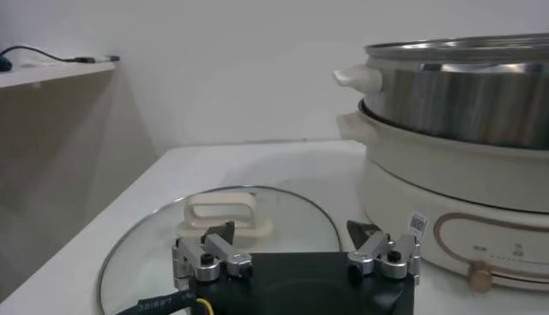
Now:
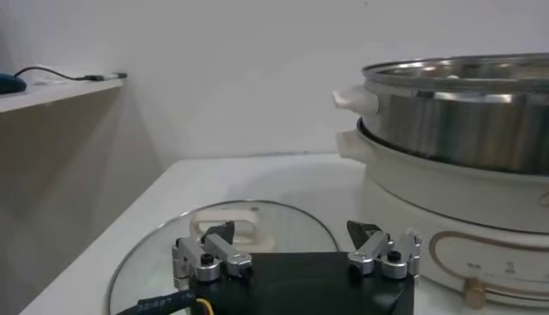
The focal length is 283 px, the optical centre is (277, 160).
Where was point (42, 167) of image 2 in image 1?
[33, 154]
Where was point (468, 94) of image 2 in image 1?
[478, 65]
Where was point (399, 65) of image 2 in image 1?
[403, 46]
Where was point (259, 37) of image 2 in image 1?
[256, 19]
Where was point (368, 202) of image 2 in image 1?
[369, 186]
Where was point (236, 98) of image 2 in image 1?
[233, 82]
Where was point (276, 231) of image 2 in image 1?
[274, 216]
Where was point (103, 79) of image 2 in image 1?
[94, 61]
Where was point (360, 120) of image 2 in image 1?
[362, 101]
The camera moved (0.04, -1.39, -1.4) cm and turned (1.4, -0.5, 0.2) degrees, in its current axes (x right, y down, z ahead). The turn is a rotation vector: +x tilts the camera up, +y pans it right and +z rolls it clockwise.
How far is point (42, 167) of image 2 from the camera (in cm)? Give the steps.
In image 1: (33, 154)
Lens distortion: small
Without the rotation = (33, 154) rotated by (-1.4, 0.5, -0.2) degrees = (37, 162)
Parallax in x = 37 - 42 = -5 px, too small to triangulate
Depth ≈ 74.4 cm
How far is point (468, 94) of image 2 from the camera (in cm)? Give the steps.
In image 1: (478, 65)
Lens distortion: small
Without the rotation = (478, 65) rotated by (-1.4, 0.5, -0.2) degrees = (480, 71)
Parallax in y = 71 - 94 = -23 px
Pixels from centre = 71 - 160 = -89 px
Depth = (focal length × move down - pixels from centre × move ahead) / parallax = (283 × (-1.39) - (-89) × (-1.4)) / (-23) = (-393.37 - 124.6) / (-23) = -517.97 / (-23) = 22.5 cm
